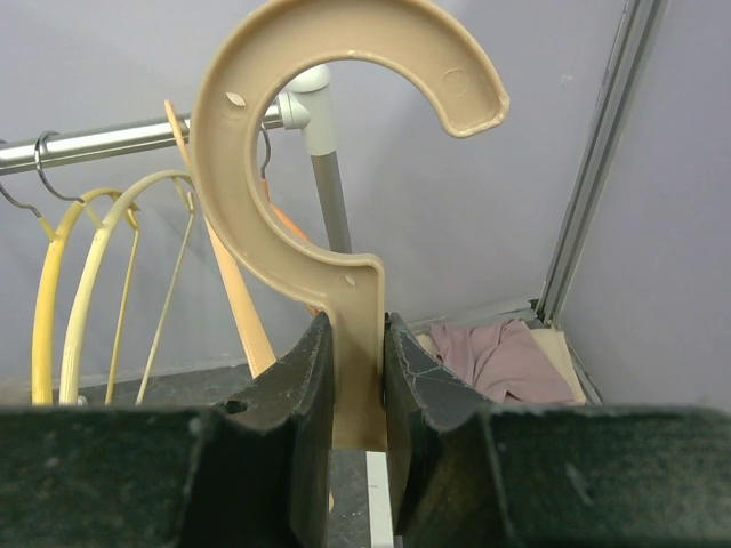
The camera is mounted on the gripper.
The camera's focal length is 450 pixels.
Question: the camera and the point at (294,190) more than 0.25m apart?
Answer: Yes.

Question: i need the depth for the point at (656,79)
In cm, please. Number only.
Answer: 53.6

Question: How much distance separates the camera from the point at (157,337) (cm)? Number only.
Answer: 75.4

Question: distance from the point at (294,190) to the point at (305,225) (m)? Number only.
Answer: 0.062

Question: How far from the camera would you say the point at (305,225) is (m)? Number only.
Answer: 0.653

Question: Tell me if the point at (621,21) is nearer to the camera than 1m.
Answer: Yes.

